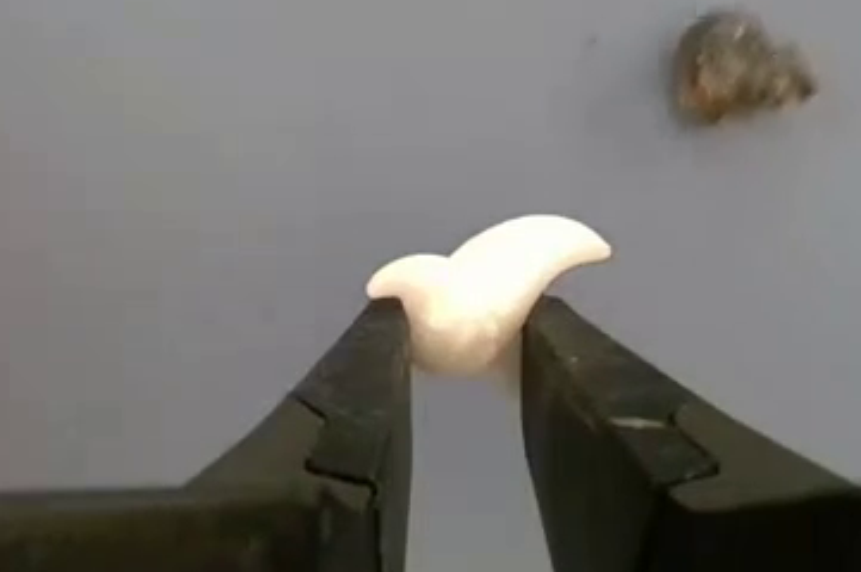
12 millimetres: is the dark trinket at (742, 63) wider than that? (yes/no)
Yes

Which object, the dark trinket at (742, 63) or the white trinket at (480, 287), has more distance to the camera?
The dark trinket

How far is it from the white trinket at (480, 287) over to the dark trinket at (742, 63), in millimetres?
About 95 millimetres

